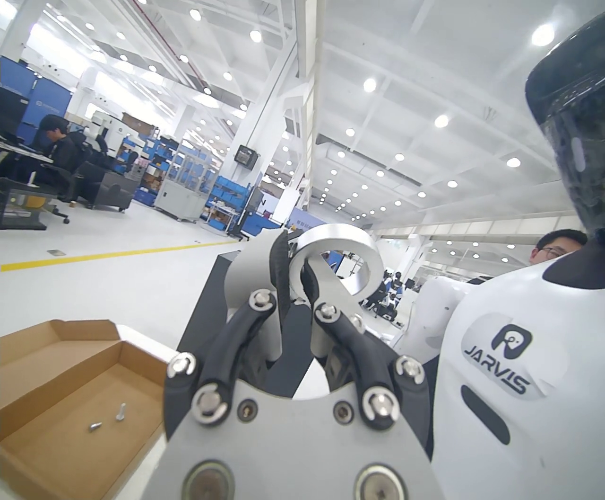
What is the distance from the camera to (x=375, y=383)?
65mm

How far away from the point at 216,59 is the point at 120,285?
623.0cm

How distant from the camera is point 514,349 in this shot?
0.187m

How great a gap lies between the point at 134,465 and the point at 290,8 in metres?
5.482

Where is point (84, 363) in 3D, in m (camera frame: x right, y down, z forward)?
(-0.450, 0.235, 0.450)

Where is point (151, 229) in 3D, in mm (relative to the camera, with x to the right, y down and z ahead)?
(-2755, -457, 4272)

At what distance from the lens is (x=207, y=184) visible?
609.0 cm

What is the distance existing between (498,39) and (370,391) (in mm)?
4621

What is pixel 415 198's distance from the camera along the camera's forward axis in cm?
723.6

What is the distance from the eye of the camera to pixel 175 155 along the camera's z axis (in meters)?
5.613

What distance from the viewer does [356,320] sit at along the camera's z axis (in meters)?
0.088

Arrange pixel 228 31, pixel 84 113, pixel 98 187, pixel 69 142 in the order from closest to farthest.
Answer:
1. pixel 69 142
2. pixel 98 187
3. pixel 228 31
4. pixel 84 113

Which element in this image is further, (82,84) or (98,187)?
(82,84)

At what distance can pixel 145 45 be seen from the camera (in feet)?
17.873

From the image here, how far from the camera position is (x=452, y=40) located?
290.0cm

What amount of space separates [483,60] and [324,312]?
15.800 ft

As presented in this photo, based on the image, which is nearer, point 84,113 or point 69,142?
point 69,142

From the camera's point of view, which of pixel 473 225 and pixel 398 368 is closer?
pixel 398 368

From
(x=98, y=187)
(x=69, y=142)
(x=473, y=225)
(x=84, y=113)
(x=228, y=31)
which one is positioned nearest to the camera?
(x=69, y=142)

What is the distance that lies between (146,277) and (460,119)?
5.760 m

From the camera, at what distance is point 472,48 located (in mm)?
2855

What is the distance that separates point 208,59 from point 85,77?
3206mm

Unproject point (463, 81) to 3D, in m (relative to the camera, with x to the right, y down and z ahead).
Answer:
(2.701, -2.755, 3.368)
